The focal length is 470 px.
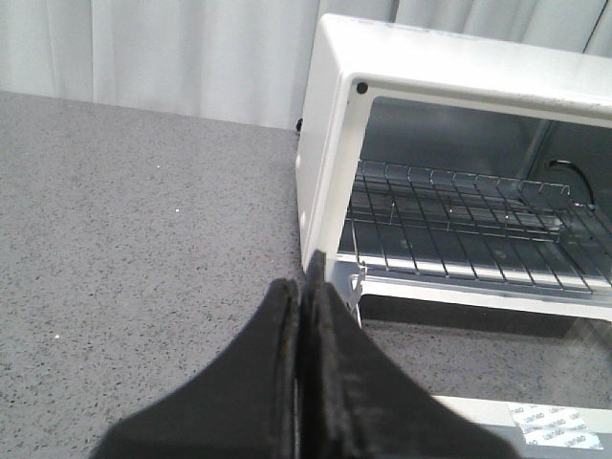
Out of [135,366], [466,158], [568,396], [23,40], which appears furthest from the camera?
[23,40]

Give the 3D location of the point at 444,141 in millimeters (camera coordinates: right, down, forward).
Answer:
(163, -80, 556)

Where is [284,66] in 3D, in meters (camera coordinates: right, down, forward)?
(-0.033, -0.210, 0.697)

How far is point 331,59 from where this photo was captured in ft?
1.185

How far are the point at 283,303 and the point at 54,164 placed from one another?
0.527 metres

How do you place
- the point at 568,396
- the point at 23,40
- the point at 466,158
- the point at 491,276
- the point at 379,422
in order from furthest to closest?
the point at 23,40 > the point at 466,158 > the point at 491,276 > the point at 568,396 > the point at 379,422

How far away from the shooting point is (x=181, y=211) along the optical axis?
498 millimetres

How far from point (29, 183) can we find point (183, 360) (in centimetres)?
29.9

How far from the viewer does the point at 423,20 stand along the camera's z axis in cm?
66.0

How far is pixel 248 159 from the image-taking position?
63.1 centimetres

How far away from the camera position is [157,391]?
0.312m

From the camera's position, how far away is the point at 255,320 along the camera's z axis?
96 millimetres

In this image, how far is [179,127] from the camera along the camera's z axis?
2.250 feet

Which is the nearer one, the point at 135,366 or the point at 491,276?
the point at 135,366

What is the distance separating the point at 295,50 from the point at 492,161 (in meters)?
0.320

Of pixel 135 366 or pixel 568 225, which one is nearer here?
pixel 135 366

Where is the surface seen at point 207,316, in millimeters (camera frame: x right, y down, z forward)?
(-79, 86, 375)

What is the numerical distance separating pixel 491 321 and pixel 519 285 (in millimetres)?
41

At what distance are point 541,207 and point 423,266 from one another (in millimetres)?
236

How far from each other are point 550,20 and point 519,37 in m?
0.043

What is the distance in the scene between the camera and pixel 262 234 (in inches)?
19.05

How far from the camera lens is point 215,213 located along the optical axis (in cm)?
50.4
